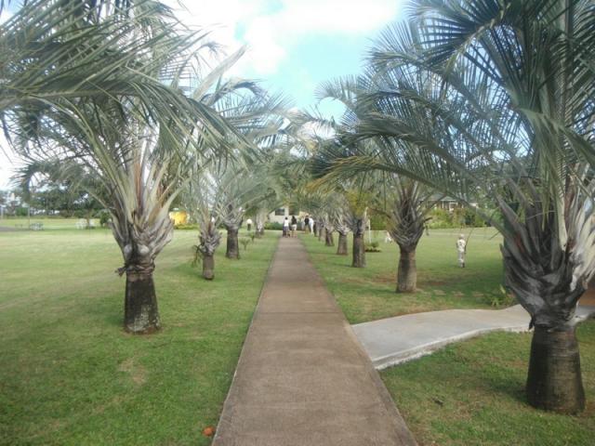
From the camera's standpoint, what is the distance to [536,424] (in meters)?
3.74

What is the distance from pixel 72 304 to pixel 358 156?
255 inches

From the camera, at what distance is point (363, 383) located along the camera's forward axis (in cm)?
451

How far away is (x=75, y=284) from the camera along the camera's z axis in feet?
37.6

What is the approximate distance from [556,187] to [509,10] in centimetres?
140

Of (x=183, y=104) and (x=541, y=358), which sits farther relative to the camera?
(x=541, y=358)

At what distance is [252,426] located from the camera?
360 centimetres

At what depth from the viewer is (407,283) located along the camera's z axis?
1037cm

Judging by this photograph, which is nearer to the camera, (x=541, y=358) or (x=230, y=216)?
(x=541, y=358)

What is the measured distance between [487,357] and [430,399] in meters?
1.65

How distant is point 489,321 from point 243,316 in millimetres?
4208

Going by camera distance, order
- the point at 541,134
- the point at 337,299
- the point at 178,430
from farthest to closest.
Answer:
1. the point at 337,299
2. the point at 178,430
3. the point at 541,134

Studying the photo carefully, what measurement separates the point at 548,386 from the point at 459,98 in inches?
115

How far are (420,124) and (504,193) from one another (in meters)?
1.21

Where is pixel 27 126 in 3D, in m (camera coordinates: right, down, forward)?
(-2.52, -0.90, 4.11)

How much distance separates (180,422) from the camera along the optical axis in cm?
377

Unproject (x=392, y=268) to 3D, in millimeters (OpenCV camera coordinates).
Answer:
(3441, 1662, 15898)

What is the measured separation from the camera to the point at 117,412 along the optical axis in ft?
13.1

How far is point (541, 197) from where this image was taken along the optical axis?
3918 millimetres

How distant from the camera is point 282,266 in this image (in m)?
16.0

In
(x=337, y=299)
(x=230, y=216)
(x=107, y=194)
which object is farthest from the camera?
(x=230, y=216)

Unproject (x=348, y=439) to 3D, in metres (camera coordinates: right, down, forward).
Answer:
(0.39, 1.66, 3.38)

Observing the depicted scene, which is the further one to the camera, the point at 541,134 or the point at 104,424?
the point at 104,424
